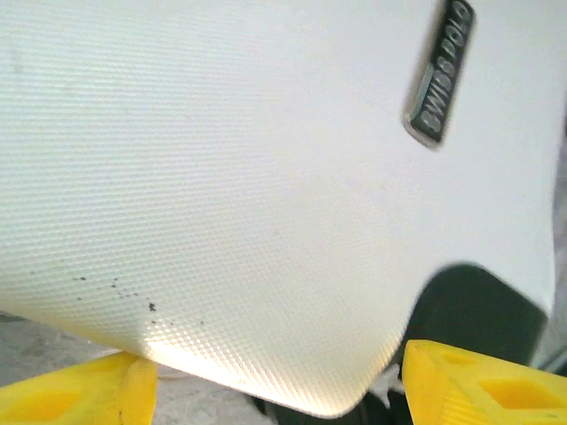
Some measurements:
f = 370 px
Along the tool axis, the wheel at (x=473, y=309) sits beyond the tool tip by 0.04 m.
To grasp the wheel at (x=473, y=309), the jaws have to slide right.
